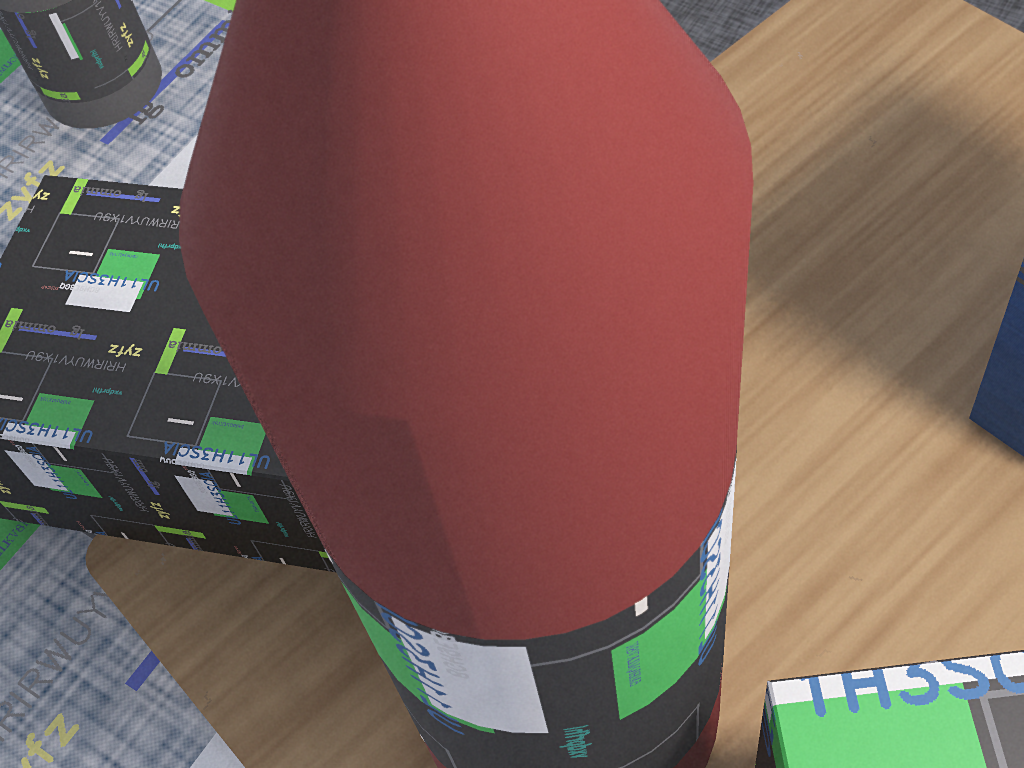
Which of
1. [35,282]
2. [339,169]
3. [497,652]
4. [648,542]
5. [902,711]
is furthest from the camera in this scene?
[35,282]

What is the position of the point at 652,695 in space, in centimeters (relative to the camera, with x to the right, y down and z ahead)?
(3.1, 6.8, 28.8)

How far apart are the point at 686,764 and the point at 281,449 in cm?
18.4

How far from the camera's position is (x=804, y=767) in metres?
0.29

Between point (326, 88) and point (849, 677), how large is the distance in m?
0.20

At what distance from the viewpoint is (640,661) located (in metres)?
0.27

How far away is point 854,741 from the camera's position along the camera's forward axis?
0.29m

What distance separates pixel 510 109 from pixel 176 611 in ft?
1.00

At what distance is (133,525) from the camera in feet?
1.41

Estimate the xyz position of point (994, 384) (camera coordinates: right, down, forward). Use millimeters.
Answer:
(149, 0, 410)

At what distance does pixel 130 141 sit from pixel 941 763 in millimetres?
406

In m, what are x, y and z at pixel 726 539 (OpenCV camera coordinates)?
(0.044, 0.032, 0.274)

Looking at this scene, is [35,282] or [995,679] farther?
[35,282]

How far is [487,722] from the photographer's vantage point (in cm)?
28.6

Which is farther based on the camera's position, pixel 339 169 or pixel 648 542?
pixel 648 542

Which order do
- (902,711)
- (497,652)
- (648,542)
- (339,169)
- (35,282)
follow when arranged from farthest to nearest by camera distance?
(35,282), (902,711), (497,652), (648,542), (339,169)

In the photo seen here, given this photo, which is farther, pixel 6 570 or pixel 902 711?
pixel 6 570

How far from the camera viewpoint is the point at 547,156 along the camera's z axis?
16.4 cm

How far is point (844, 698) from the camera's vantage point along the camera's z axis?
29.5 cm

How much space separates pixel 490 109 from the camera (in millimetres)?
159

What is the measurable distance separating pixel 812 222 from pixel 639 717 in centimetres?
24.5

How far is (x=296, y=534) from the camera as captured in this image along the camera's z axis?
1.337 ft

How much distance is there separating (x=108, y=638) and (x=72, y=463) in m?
0.06
